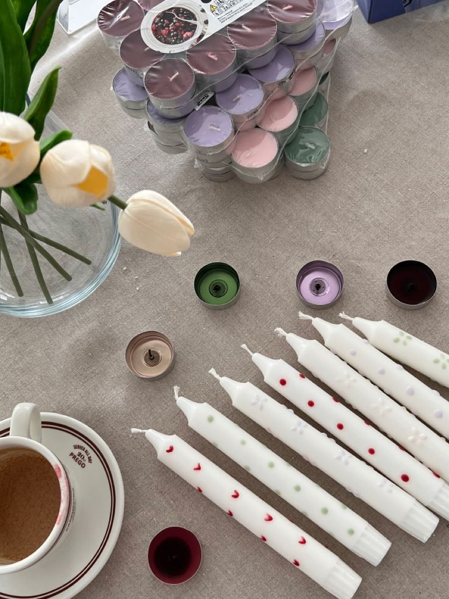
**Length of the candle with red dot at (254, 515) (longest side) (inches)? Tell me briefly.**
Roughly 8 inches at its longest.

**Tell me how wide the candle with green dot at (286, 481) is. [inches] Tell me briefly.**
Around 1 inch across.

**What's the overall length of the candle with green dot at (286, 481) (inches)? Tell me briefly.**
Roughly 7 inches at its longest.

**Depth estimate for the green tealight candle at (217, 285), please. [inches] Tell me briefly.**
Around 32 inches.

